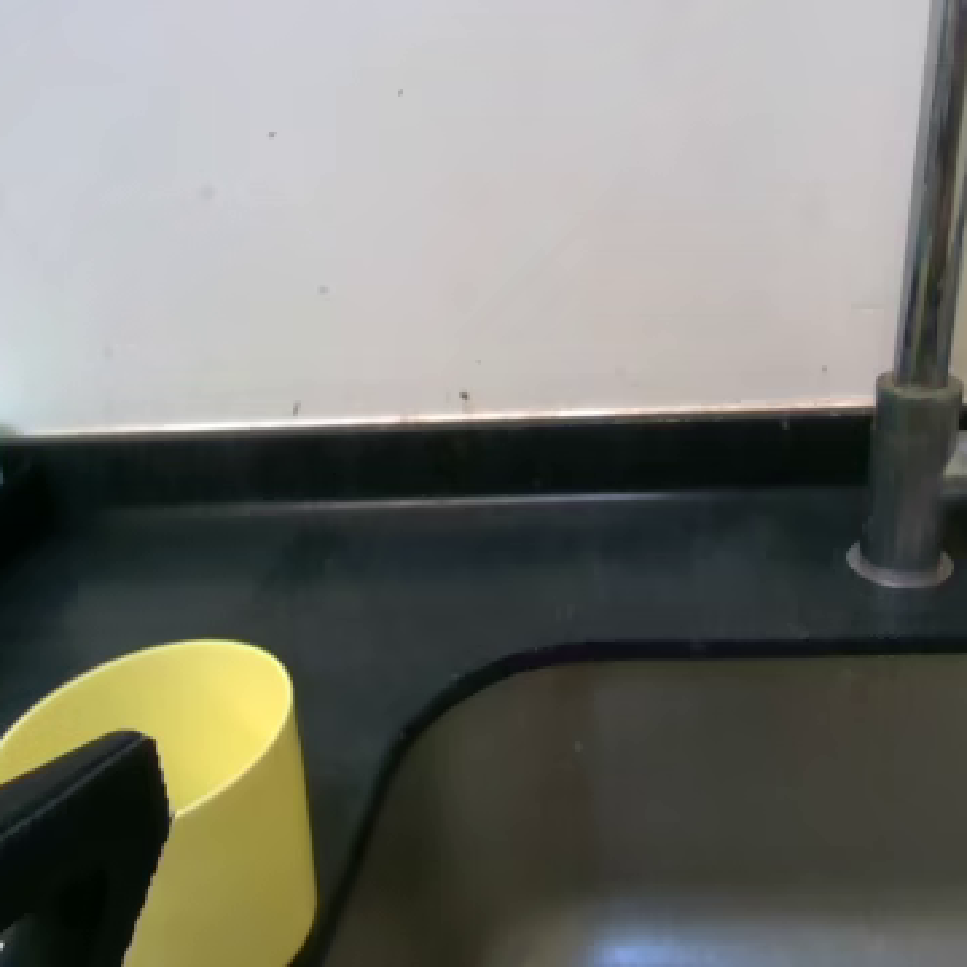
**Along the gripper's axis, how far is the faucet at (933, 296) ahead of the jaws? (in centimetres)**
29.2 centimetres or so.

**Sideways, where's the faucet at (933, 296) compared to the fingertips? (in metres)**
Should be 0.137 metres right.

